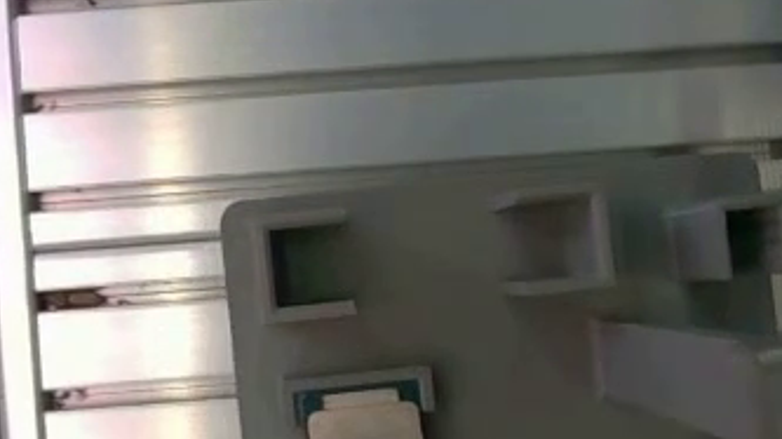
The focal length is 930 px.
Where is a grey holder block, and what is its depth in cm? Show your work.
Pixel: (771, 395)
Edge pixels: (719, 437), (728, 334)
Apparent span = sqrt((728 - 719)**2 + (437 - 334)**2) = 103 px
Real span ~ 2.8 cm
Depth = focal length * real span / apparent span = 930 * 2.8 / 103 = 25.3 cm
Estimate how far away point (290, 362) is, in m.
0.364
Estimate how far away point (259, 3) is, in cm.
37.4
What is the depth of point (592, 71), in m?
0.379
